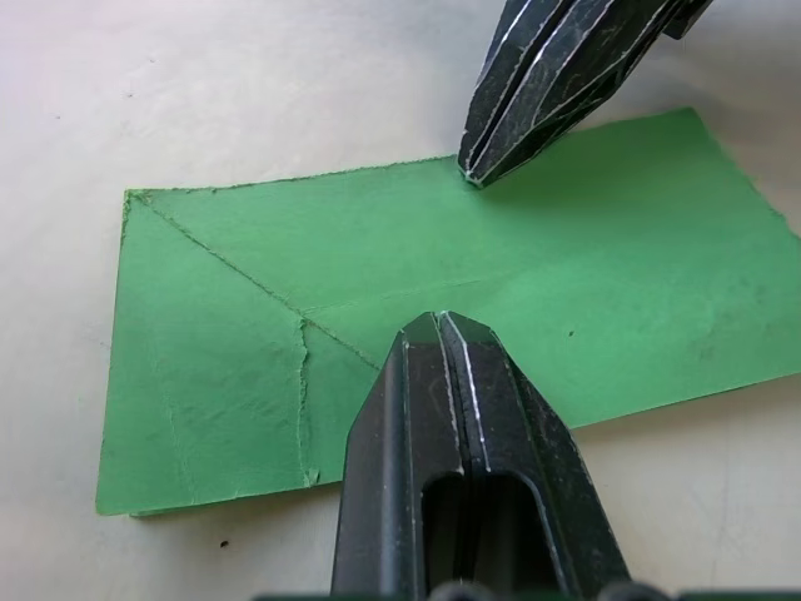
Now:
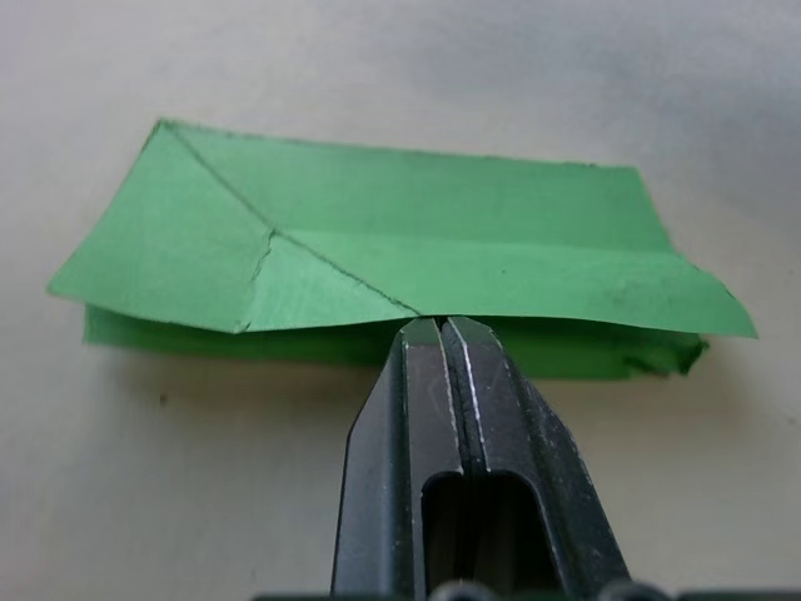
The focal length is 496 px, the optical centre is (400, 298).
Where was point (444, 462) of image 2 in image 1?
on the gripper
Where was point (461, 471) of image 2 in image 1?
on the gripper
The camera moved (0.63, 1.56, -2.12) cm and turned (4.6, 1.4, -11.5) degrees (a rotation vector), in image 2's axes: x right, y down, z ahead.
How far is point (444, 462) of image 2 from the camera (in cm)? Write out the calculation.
In image 1: it moves with the camera, so can't triangulate
Depth by eye ≈ 5.9 cm
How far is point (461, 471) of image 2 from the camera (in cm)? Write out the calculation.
In image 1: it moves with the camera, so can't triangulate
Depth by eye ≈ 5.9 cm
